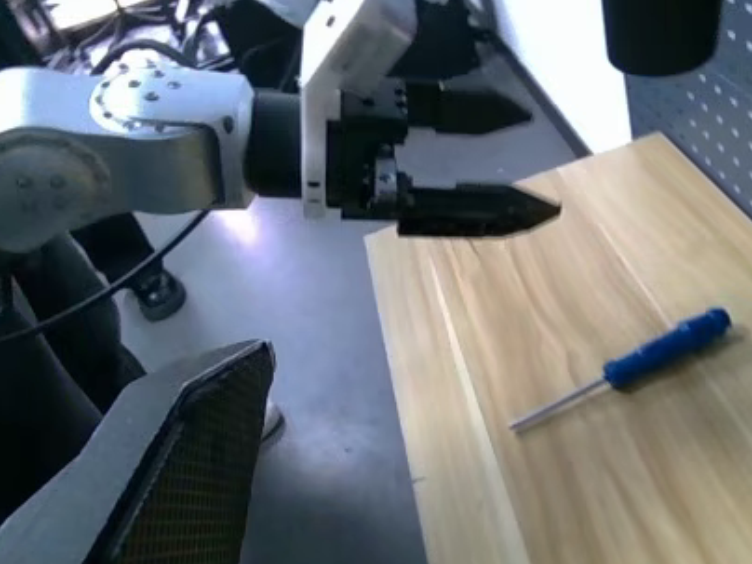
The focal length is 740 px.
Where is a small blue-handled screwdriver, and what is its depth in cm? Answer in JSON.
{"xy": [704, 330], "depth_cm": 46.0}
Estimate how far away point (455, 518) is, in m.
0.427
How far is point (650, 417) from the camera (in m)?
0.436
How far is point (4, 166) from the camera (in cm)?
30.6
